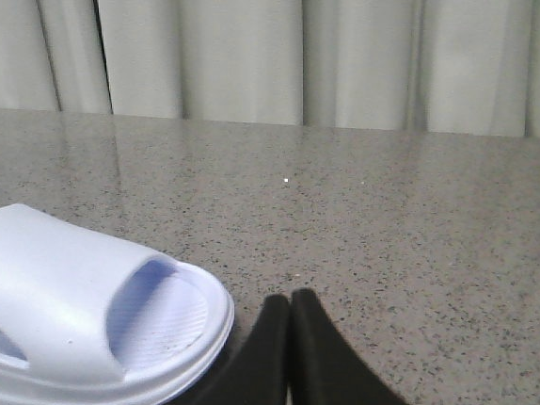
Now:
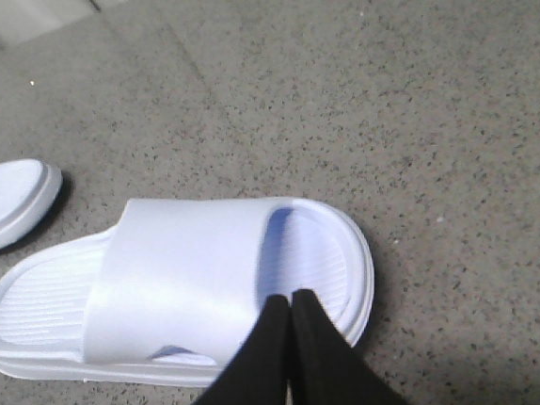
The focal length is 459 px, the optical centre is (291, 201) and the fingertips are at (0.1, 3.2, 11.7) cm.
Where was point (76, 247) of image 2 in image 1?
out of view
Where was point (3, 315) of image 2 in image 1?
out of view
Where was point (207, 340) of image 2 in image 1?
[36, 330]
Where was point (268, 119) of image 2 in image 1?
[179, 218]
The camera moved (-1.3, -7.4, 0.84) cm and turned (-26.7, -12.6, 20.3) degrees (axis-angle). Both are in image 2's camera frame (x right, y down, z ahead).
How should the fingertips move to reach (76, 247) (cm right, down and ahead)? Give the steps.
In image 1: out of view, so can't triangulate
Depth by eye ≈ 27.6 cm
Right of the camera = (x - centre x) × depth / focal length = (76 - 291) × 27.6 / 459 = -12.9 cm
Down from the camera = (y - centre y) × depth / focal length = (247 - 201) × 27.6 / 459 = 2.8 cm
From the fingertips = (right, down, depth) - fingertips = (-12.9, 2.8, 27.6) - (0.1, 3.2, 11.7) = (-13.0, -0.4, 15.9) cm
Between the fingers? no
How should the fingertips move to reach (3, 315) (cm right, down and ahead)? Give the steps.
In image 1: out of view, so can't triangulate
Depth by eye ≈ 27.0 cm
Right of the camera ≈ -16.7 cm
Down from the camera ≈ 6.7 cm
From the fingertips = (right, down, depth) - fingertips = (-16.7, 6.7, 27.0) - (0.1, 3.2, 11.7) = (-16.8, 3.5, 15.3) cm
Between the fingers? no
